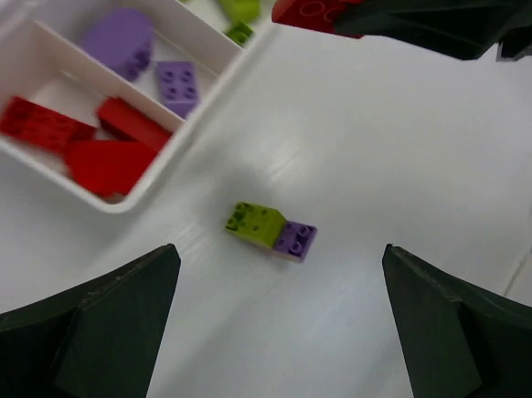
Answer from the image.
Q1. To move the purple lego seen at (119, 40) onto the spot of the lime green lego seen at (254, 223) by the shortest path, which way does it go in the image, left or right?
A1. right

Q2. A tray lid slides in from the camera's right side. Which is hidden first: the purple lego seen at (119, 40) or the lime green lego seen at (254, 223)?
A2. the lime green lego

